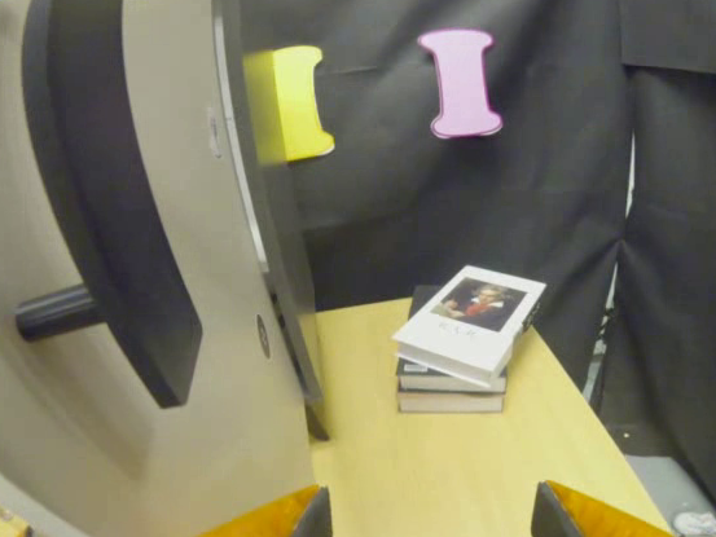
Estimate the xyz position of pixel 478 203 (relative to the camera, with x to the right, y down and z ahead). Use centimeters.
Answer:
(25.0, -16.3, 85.2)

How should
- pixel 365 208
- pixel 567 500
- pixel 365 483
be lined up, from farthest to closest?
1. pixel 365 208
2. pixel 365 483
3. pixel 567 500

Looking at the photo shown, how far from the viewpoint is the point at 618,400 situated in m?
1.01

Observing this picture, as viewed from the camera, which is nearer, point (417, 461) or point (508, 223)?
point (417, 461)

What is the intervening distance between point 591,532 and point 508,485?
43.2cm

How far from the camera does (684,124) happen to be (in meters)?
0.63

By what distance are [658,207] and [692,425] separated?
659 mm

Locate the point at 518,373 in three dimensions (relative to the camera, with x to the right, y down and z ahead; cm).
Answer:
(25.2, 18.4, 59.6)

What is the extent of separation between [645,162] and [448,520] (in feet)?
3.04

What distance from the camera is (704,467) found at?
0.70 metres

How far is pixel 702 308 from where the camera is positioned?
2.302ft

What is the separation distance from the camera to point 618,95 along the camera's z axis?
736 mm

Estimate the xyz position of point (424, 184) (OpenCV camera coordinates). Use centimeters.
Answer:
(12.9, -19.9, 83.0)

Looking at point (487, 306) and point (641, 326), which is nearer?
point (487, 306)

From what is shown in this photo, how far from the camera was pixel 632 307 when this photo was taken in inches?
35.97

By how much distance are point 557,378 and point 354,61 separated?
2.478ft

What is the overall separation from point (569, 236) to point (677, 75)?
531mm

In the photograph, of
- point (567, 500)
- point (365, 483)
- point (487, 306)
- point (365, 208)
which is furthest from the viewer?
point (365, 208)

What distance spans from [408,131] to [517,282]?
398 millimetres

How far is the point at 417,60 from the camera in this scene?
0.73 meters

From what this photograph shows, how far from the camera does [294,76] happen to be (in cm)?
72.0

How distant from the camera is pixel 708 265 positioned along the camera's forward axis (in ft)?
2.19

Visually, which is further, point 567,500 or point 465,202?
point 465,202
